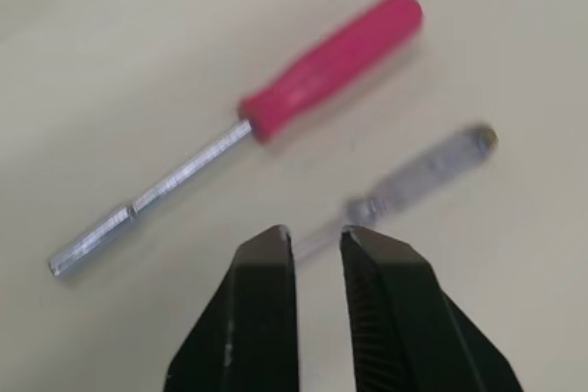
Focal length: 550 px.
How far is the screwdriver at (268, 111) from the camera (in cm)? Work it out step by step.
Real size ≈ 17.0 cm
Endpoints: (50, 271), (416, 3)
Apparent size = sqrt((416 - 50)^2 + (271 - 3)^2) = 454 px
Depth = focal length * real size / apparent size = 550 * 17.0 / 454 = 20.6 cm
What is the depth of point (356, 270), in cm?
8.4
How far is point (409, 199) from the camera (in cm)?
21.9
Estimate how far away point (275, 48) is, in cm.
22.2
